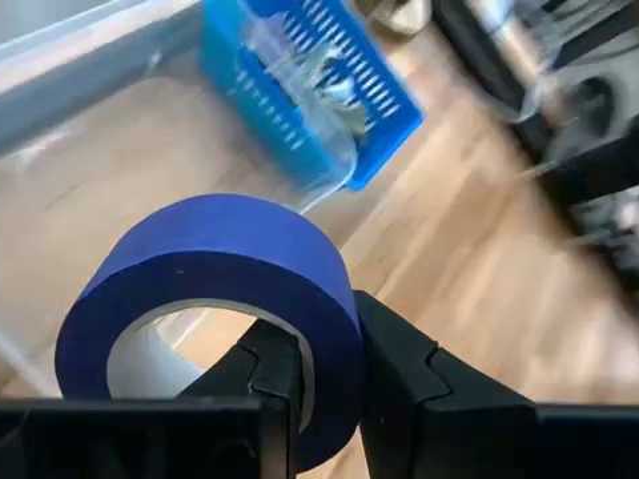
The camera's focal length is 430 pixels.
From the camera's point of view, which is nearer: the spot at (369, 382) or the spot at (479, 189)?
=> spot at (369, 382)
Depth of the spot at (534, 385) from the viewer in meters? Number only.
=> 0.431
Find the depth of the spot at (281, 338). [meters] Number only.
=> 0.077
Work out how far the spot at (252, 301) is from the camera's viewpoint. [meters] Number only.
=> 0.072
